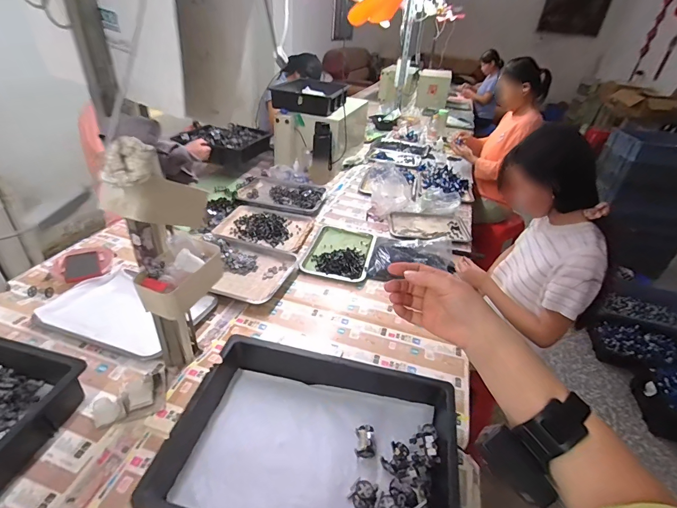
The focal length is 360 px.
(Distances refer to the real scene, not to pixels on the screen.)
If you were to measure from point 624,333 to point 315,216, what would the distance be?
1597 mm

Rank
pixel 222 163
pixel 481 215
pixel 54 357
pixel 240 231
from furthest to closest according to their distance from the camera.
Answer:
1. pixel 481 215
2. pixel 222 163
3. pixel 240 231
4. pixel 54 357

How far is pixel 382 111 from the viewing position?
2.69 meters

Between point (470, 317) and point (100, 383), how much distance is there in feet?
2.37

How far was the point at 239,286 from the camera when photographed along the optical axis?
39.64 inches

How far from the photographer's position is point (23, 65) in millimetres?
1459

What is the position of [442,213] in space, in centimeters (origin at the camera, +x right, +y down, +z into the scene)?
(42.2, -16.6, 144.9)

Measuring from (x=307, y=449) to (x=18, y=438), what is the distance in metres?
0.47

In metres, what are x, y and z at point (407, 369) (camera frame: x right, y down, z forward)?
(0.160, 0.266, 0.821)

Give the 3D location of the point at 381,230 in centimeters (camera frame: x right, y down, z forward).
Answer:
(16.2, -8.9, 134.0)

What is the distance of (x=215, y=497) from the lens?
55.1 centimetres

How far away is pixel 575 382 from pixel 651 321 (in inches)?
26.08

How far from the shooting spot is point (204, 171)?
1496 millimetres

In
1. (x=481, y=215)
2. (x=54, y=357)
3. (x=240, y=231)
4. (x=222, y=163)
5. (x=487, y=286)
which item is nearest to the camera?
(x=54, y=357)

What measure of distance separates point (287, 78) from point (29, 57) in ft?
4.04

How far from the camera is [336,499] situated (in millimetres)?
569

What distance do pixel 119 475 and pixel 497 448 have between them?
59.2cm

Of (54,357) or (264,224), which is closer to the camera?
(54,357)

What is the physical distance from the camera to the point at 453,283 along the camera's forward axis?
0.39m

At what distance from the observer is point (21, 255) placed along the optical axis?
1706 millimetres

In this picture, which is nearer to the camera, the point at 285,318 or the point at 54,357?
the point at 54,357

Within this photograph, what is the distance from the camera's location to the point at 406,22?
7.422ft

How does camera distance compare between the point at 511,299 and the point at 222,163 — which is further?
the point at 222,163
